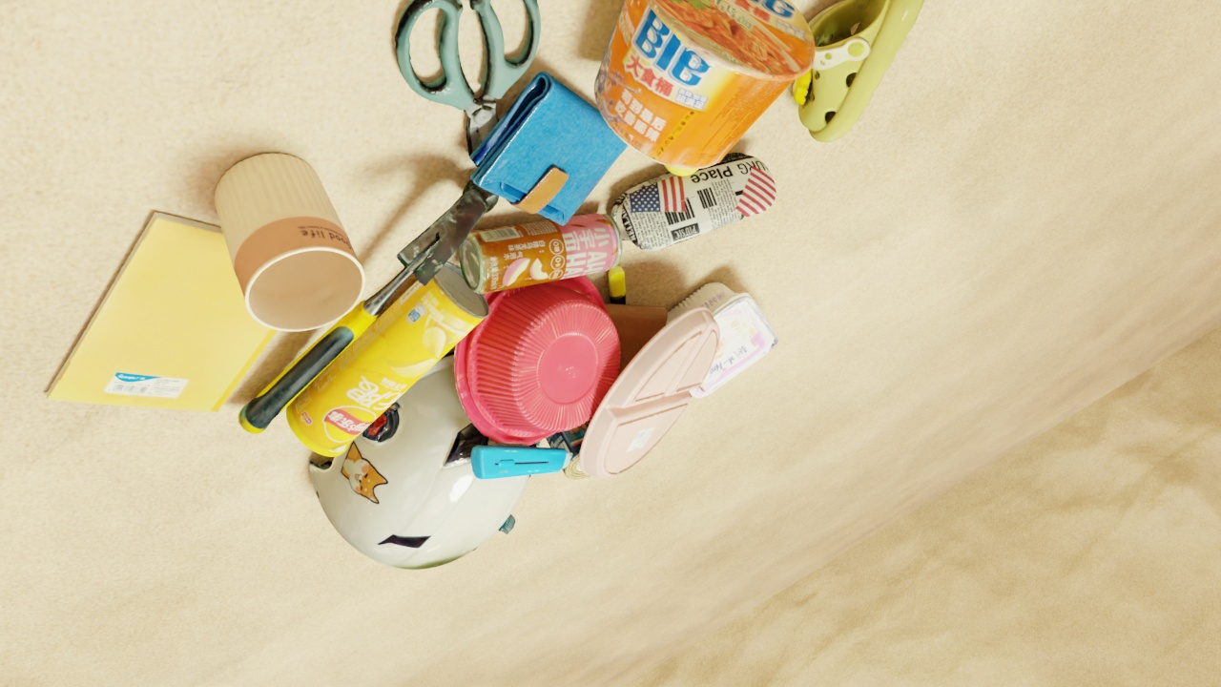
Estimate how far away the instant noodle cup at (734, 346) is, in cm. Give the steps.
Edge pixels: (691, 393), (776, 336)
Actual size ≈ 12.9 cm
Size in the image = √((776 - 691)² + (393 - 336)²) = 102 px
Focal length ≈ 880 px
Depth = focal length · actual size / size in the image = 880 · 12.9 / 102 = 111.3 cm
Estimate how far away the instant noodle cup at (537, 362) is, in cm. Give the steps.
Edge pixels: (534, 285), (534, 444)
Actual size ≈ 16.0 cm
Size in the image = 444 - 285 = 159 px
Depth = focal length · actual size / size in the image = 880 · 16.0 / 159 = 88.6 cm
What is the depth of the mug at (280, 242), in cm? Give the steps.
Edge pixels: (259, 153), (318, 328)
Actual size ≈ 13.7 cm
Size in the image = √((318 - 259)² + (328 - 153)²) = 185 px
Depth = focal length · actual size / size in the image = 880 · 13.7 / 185 = 65.2 cm
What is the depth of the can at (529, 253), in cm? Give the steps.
Edge pixels: (460, 266), (619, 238)
Actual size ≈ 15.1 cm
Size in the image = √((619 - 460)² + (266 - 238)²) = 161 px
Depth = focal length · actual size / size in the image = 880 · 15.1 / 161 = 82.5 cm
